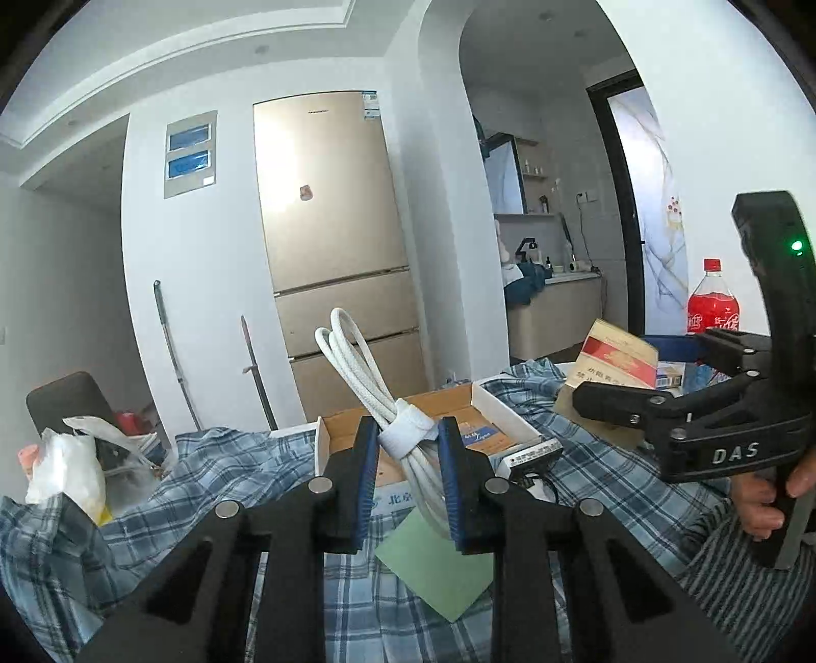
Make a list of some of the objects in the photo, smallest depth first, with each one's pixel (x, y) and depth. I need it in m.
1. open cardboard box: [609, 354], 0.166 m
2. green paper square: [449, 581], 0.180 m
3. open cardboard box: [487, 425], 0.393 m
4. beige refrigerator: [333, 236], 1.096 m

